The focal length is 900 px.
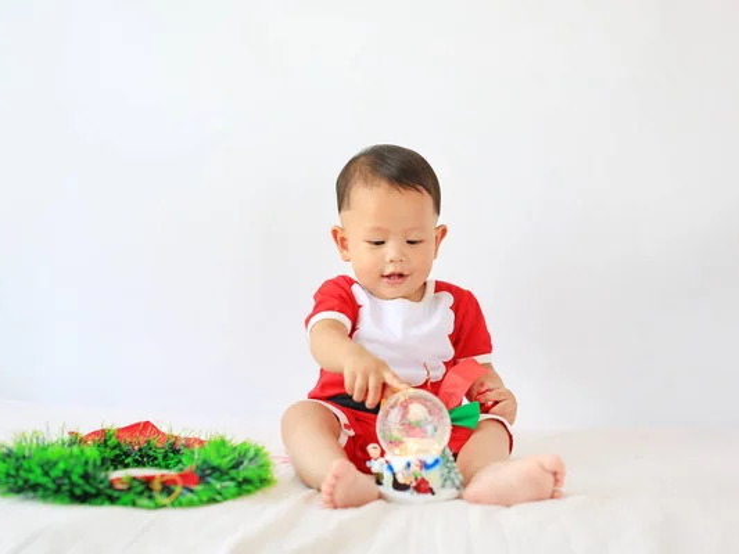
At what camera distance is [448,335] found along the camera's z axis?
141 centimetres

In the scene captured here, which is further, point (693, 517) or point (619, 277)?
point (619, 277)

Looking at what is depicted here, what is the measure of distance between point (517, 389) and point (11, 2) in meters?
1.44

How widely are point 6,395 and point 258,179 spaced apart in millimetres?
810

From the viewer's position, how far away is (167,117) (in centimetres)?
201

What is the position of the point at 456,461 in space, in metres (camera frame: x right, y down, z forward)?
(0.12, 0.25, 1.20)

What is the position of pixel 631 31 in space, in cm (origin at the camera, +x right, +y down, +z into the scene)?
(54, -51, 185)

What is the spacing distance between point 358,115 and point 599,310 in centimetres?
66

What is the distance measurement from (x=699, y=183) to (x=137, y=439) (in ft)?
4.06

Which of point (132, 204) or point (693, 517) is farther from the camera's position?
point (132, 204)

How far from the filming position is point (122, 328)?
81.1 inches

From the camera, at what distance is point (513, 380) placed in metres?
1.92

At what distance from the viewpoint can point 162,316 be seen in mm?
2040

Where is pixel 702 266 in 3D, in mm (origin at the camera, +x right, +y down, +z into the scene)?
(682, -21, 1838)

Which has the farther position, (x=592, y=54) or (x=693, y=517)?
(x=592, y=54)

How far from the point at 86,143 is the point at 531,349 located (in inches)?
43.1

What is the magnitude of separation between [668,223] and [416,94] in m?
0.59

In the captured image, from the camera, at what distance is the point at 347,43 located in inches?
76.5

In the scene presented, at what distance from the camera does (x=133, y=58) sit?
202 centimetres

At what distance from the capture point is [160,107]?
201cm

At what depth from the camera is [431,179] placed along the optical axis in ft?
4.41
